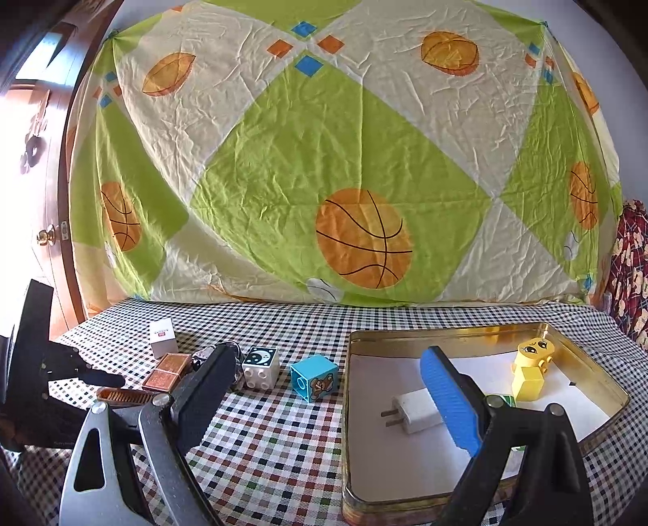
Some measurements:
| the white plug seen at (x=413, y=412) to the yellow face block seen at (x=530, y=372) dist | 14 centimetres. |
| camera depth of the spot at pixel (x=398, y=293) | 42 centimetres. |
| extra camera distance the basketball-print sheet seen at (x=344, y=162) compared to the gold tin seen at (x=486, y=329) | 9 centimetres. |
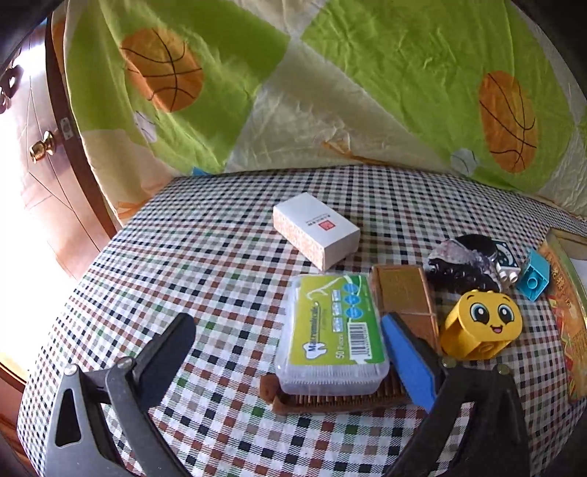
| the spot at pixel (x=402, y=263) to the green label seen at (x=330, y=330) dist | 11 centimetres. |
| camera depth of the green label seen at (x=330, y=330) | 10 centimetres. |
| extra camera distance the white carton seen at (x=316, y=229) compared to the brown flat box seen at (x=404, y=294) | 4 centimetres. |
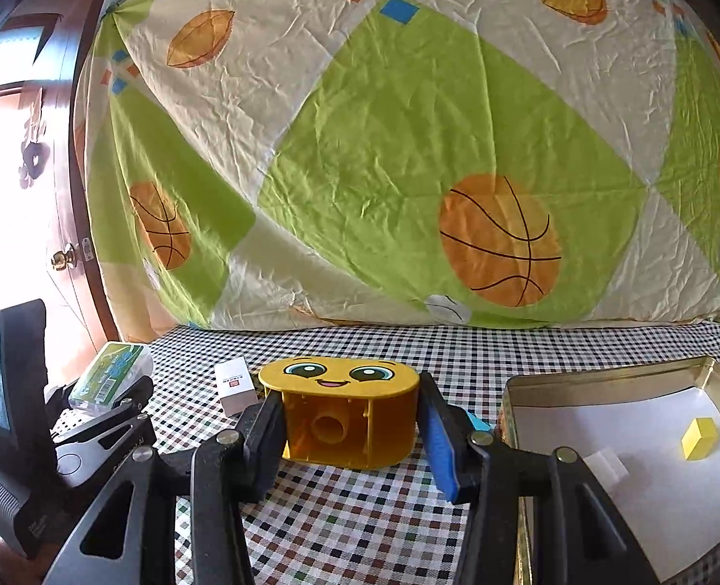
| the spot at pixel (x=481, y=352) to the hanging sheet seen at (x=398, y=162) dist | 25 centimetres. |
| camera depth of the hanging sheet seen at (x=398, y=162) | 32 centimetres. |
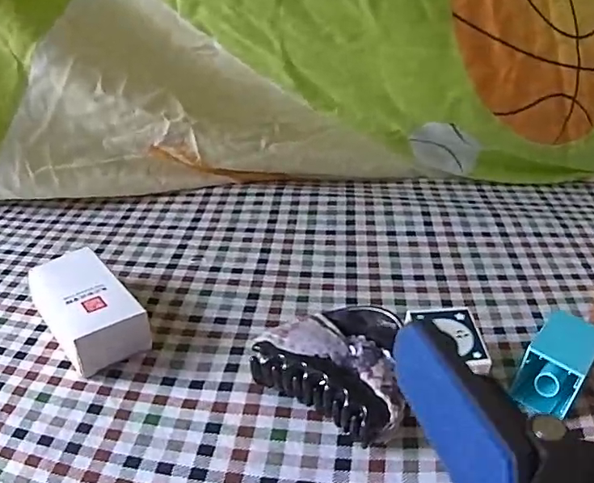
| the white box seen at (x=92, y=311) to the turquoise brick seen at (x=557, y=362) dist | 22 centimetres. |
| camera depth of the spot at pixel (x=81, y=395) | 21 centimetres. |
